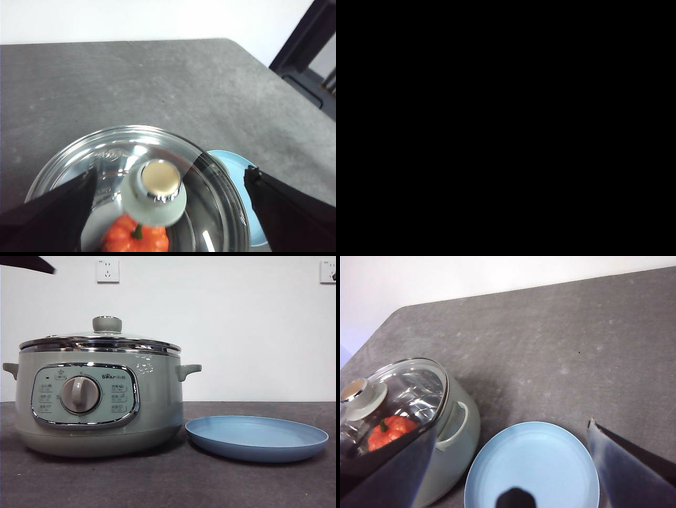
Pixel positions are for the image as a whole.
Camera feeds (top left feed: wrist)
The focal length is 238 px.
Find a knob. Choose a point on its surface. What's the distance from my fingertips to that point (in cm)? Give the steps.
Where the fingertips would meet: pixel (172, 174), depth ≈ 13.3 cm
Knob: pixel (155, 184), depth ≈ 22.5 cm
Forward = object depth − fingertip depth = 22.5 − 13.3 = 9.2 cm
Right of the fingertips ≈ -1.5 cm
Down from the fingertips ≈ 2.9 cm
Total distance = √(forward² + right² + down²) = √(9.2² + (-1.5)² + 2.9²) = 9.8 cm
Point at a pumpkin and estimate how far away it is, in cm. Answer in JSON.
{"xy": [135, 238], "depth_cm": 28.5}
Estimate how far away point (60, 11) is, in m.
0.593
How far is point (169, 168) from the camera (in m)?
0.241
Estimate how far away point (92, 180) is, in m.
0.118
